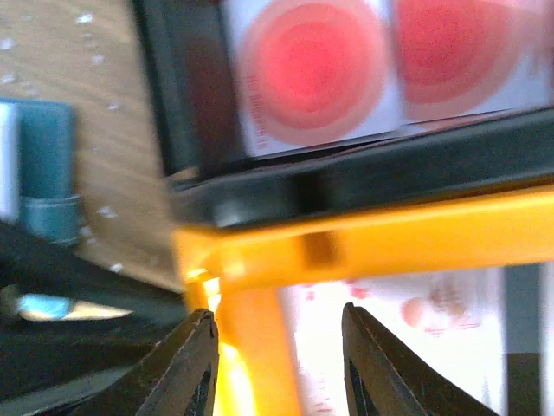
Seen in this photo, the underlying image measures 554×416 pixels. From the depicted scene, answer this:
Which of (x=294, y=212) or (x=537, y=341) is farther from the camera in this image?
(x=537, y=341)

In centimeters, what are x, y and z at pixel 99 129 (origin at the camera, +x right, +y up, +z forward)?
(-8.1, 3.6, 15.2)

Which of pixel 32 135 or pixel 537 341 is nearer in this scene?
pixel 537 341

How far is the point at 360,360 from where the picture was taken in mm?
82

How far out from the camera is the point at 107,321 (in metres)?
0.121

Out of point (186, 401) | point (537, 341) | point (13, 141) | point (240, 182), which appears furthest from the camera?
point (13, 141)

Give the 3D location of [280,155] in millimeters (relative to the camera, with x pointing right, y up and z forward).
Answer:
(1, 20, 124)

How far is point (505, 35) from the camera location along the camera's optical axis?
4.00 inches

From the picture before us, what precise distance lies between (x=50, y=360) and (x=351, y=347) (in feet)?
0.242

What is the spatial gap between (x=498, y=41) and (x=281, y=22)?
0.070m

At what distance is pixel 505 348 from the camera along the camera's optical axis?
11.8 centimetres

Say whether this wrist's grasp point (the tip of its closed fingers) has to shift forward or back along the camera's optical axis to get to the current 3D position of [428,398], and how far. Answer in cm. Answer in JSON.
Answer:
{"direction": "back", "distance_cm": 4.3}

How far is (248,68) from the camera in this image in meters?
0.124

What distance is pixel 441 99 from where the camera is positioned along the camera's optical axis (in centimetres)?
10.8

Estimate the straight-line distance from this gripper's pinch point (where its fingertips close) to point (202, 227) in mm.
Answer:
36

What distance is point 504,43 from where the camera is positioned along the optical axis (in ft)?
0.335

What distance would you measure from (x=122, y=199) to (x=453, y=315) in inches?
5.68

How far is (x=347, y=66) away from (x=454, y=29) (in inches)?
1.33

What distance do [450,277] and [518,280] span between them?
0.022 m

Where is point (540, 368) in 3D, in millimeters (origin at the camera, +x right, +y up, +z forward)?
(91, -55, 117)

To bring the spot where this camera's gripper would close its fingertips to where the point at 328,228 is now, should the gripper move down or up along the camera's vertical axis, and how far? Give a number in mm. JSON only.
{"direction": "up", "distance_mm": 28}

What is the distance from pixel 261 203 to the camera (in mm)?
94

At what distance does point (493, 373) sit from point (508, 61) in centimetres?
10.6

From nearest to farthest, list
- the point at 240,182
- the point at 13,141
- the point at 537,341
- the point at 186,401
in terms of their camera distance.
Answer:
the point at 186,401 < the point at 240,182 < the point at 537,341 < the point at 13,141

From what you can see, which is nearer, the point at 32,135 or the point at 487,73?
the point at 487,73

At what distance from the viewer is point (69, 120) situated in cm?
15.5

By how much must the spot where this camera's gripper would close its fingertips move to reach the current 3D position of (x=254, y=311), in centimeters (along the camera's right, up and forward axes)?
(-0.9, -0.3, 2.4)
